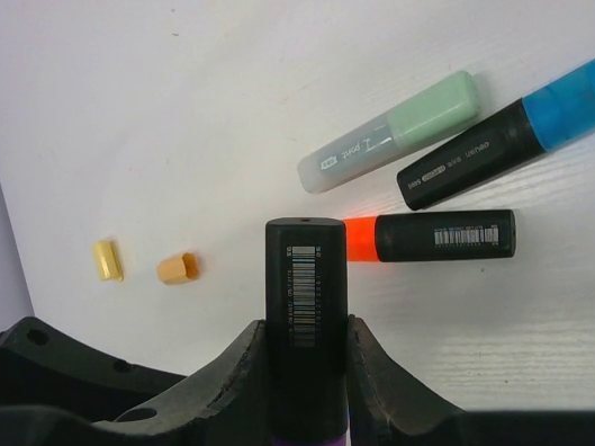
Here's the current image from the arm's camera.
The green cap length in millimeters? Answer in JSON.
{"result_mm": 46}
What's the actual width across the green cap in millimeters? Answer in JSON.
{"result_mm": 26}
